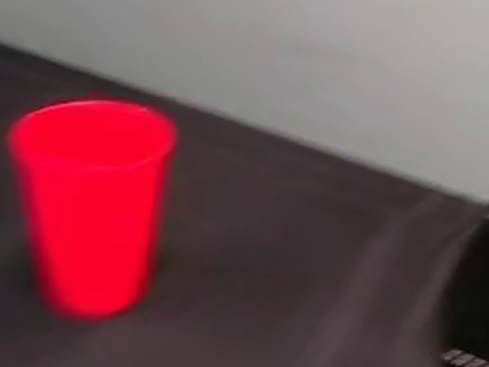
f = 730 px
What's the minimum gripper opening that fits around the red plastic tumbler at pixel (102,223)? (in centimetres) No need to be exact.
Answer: About 6 cm
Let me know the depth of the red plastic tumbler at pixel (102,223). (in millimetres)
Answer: About 292 mm
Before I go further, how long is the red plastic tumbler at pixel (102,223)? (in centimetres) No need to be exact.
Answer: About 10 cm
